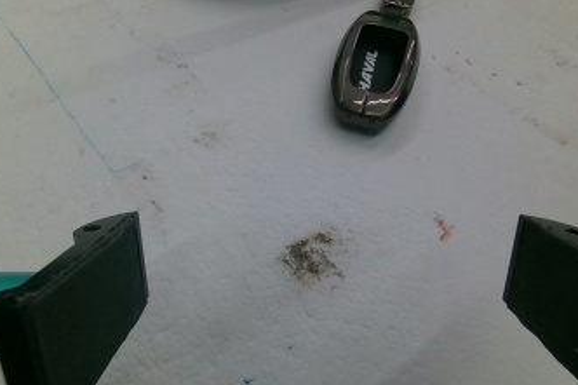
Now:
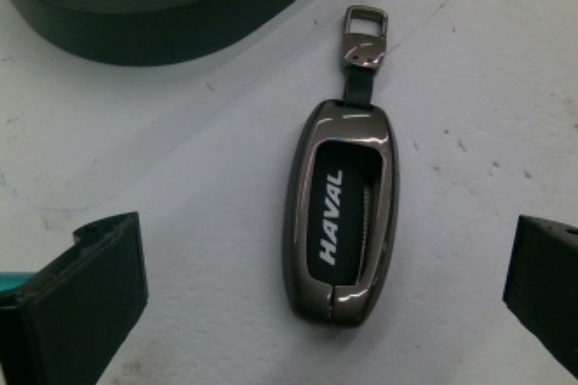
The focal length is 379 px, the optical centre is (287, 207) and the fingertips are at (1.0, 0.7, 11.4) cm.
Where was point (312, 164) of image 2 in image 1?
[357, 36]
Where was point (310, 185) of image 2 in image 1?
[355, 44]
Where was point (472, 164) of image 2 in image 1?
[476, 72]
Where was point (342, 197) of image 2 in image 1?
[376, 64]
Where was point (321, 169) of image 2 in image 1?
[363, 46]
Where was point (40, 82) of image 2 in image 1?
out of view
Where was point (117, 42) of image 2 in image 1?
out of view
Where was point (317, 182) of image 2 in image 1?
[359, 51]
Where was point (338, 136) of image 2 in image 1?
[377, 23]
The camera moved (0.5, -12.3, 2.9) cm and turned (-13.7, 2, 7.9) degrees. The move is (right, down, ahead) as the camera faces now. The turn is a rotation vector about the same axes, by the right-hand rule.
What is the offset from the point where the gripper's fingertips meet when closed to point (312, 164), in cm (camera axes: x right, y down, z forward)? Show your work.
In image 1: (357, 36)
Lens distortion: small
Without the rotation = (357, 36) rotated by (13.7, -2, -7.9) degrees = (319, -96)
Parallax in y = -96 - 164 = -260 px
Pixels from centre = -96 - 207 = -303 px
Depth = (focal length · move down - pixels from centre · move ahead) / parallax = (379 · (-12.3) - (-303) · 2.9) / (-260) = (-4661.7 - (-878.7)) / (-260) = -3783 / (-260) = 14.6 cm
Right of the camera = (x - centre x) · depth / focal length = (312 - 287) · 14.6 / 379 = 1.0 cm
Down from the camera = (y - centre y) · depth / focal length = (164 - 207) · 14.6 / 379 = -1.7 cm
Offset = (right, down, depth) - fingertips = (1.0, -1.7, 14.6) - (1.0, 0.7, 11.4) = (0.0, -2.4, 3.2) cm
Would closing now pinch that exact spot? no
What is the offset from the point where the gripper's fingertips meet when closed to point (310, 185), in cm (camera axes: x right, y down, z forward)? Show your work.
In image 1: (355, 44)
Lens distortion: small
Without the rotation = (355, 44) rotated by (13.7, -2, -7.9) degrees = (317, -85)
Parallax in y = -85 - 185 = -270 px
Pixels from centre = -85 - 207 = -292 px
Depth = (focal length · move down - pixels from centre · move ahead) / parallax = (379 · (-12.3) - (-292) · 2.9) / (-270) = (-4661.7 - (-846.8)) / (-270) = -3814.9 / (-270) = 14.1 cm
Right of the camera = (x - centre x) · depth / focal length = (310 - 287) · 14.1 / 379 = 0.9 cm
Down from the camera = (y - centre y) · depth / focal length = (185 - 207) · 14.1 / 379 = -0.8 cm
Offset = (right, down, depth) - fingertips = (0.9, -0.8, 14.1) - (1.0, 0.7, 11.4) = (-0.1, -1.5, 2.7) cm
Would closing now pinch that exact spot? no
